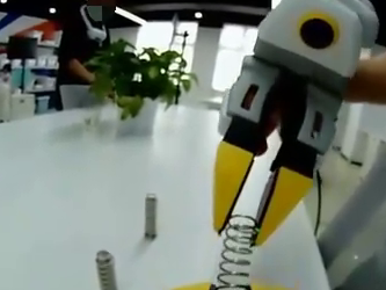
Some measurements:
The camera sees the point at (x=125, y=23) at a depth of 506 centimetres.
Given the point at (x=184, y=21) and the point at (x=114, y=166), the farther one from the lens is the point at (x=184, y=21).
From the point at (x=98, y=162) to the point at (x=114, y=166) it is 4 centimetres.
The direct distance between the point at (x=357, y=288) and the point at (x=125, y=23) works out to 597 centimetres.
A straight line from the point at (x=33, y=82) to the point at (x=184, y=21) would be 331 centimetres long.
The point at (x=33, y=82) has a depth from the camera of 390 centimetres.
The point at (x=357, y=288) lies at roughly 20 centimetres from the camera.
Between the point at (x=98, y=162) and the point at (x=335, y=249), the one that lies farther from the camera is the point at (x=98, y=162).
